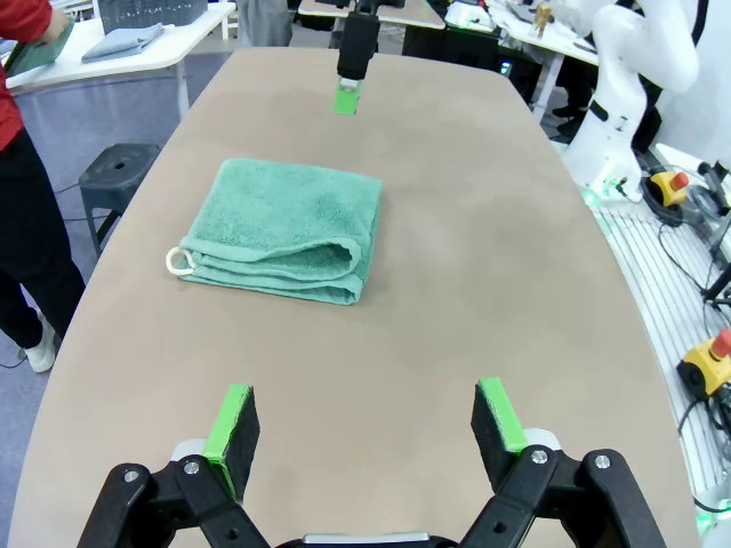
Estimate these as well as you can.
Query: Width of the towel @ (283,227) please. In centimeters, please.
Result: 18.2 cm.
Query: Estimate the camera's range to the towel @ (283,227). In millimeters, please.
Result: 406 mm.
